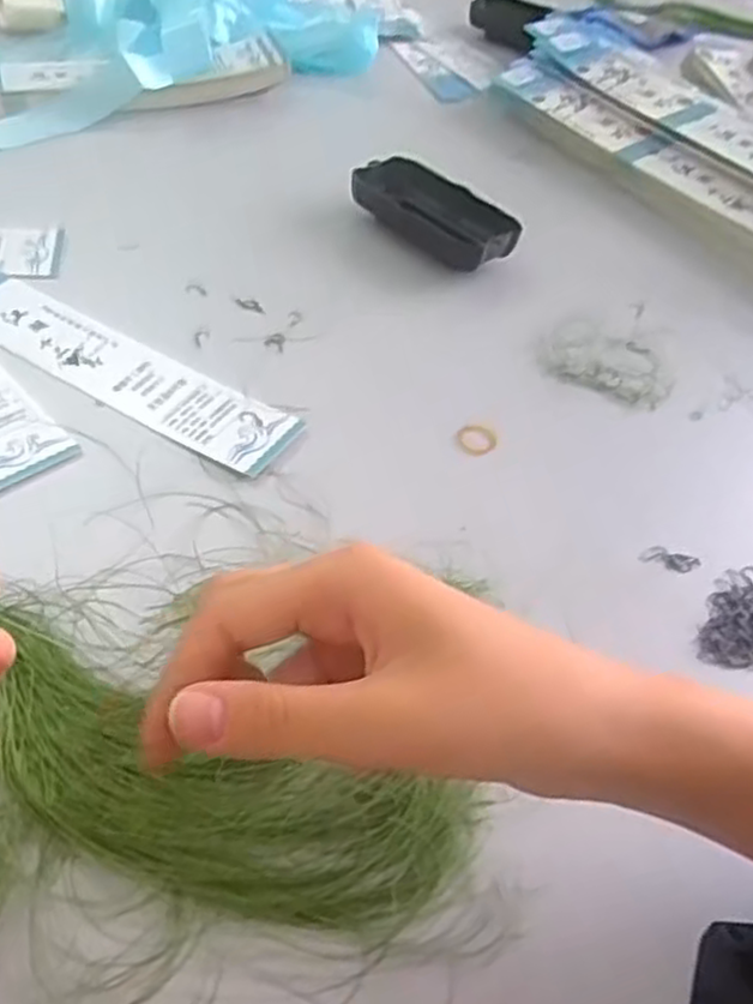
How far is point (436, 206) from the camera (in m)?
0.523
